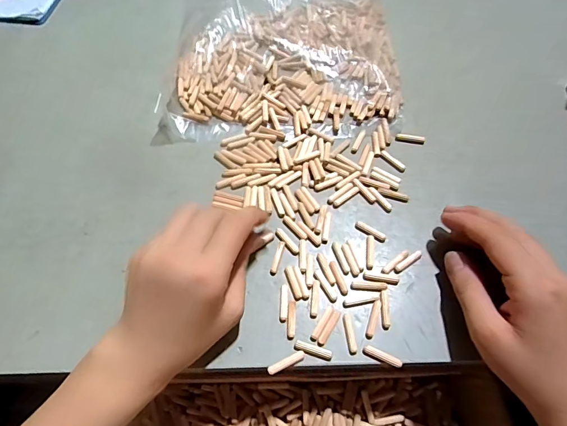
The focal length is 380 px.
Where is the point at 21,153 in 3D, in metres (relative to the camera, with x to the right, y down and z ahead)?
(-0.269, -0.061, 0.394)

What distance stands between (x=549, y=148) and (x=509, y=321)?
0.792 feet

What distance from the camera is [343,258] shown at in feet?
1.107

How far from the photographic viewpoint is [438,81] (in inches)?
17.51

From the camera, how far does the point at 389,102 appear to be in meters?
0.418

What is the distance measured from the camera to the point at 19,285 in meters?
0.330

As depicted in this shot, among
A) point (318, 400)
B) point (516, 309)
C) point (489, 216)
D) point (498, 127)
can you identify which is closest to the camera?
point (516, 309)

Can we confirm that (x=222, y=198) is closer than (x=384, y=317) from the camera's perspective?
No

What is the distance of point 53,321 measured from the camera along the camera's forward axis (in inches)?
12.42

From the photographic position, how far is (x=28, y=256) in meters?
0.343

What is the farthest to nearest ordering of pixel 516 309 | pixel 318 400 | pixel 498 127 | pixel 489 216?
1. pixel 498 127
2. pixel 318 400
3. pixel 489 216
4. pixel 516 309

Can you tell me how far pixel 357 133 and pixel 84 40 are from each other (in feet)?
1.208

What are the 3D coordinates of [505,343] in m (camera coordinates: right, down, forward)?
(0.148, 0.087, 0.257)

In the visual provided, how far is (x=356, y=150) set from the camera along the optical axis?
39.8 centimetres

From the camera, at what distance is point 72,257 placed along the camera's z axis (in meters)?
0.343

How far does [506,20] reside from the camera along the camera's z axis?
1.689 ft

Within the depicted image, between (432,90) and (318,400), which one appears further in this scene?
(432,90)

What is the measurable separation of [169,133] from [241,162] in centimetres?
8.9

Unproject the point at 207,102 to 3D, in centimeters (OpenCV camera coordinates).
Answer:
(-8.3, -12.2, 42.5)

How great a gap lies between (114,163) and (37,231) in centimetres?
9.5

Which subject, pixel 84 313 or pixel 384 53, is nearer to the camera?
pixel 84 313

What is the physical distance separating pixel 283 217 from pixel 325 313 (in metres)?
0.096

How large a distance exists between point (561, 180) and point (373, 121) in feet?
0.670
